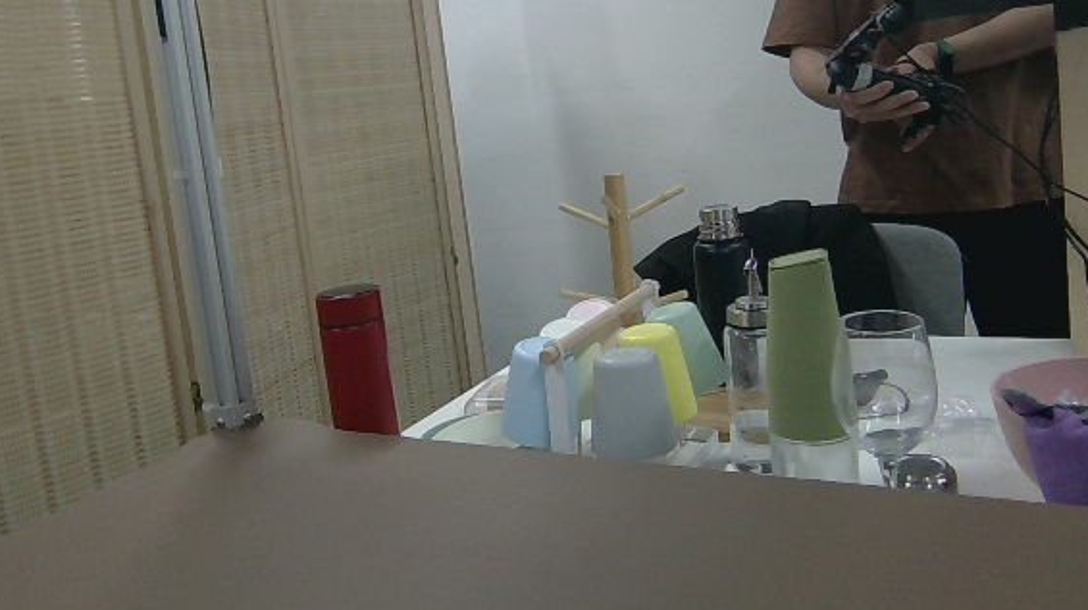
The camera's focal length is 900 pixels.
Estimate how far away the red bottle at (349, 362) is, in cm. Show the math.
Actual size ≈ 5.8 cm
Edges: (326, 366), (387, 357)
Size in pixels = √((387 - 326)² + (366 - 357)²) = 62 px
Depth = focal length · actual size / size in pixels = 900 · 5.8 / 62 = 84.2 cm
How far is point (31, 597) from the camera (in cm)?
58.8
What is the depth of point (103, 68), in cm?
128.6
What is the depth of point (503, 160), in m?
2.886
